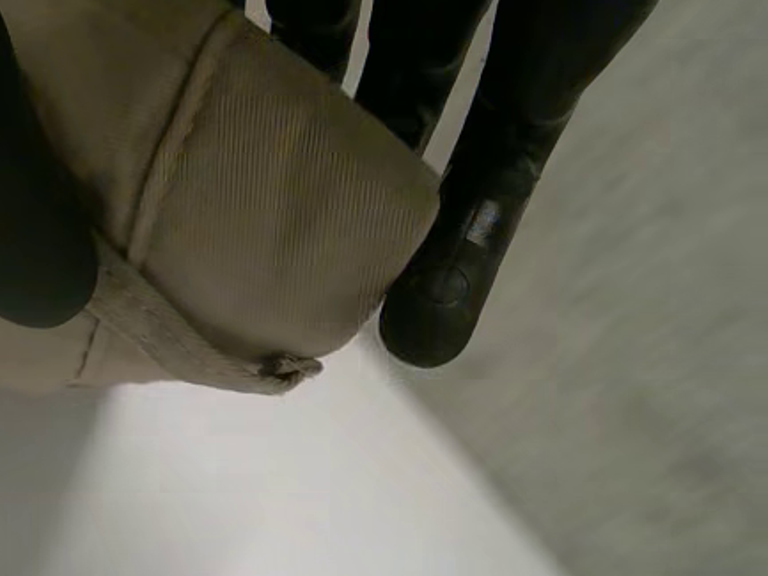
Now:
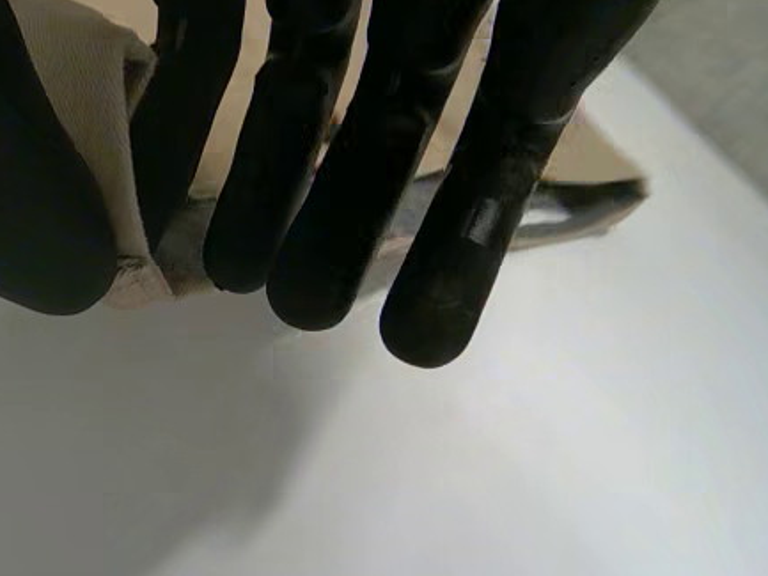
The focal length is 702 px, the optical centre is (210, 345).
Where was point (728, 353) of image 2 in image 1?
out of view
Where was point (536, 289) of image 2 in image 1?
out of view
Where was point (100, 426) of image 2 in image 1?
out of view
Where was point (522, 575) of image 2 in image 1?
out of view
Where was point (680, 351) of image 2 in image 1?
out of view
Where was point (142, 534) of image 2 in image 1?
out of view
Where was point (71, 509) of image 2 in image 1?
out of view
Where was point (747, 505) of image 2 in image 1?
out of view
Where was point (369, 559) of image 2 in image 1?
out of view
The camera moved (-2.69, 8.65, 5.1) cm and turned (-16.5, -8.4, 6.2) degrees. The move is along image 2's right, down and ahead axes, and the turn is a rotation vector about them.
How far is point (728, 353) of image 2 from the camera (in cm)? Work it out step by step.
Same point in image 1: out of view, so can't triangulate
Depth by eye ≈ 37.4 cm
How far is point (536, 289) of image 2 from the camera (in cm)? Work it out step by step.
Same point in image 1: out of view, so can't triangulate
Depth by eye ≈ 30.6 cm
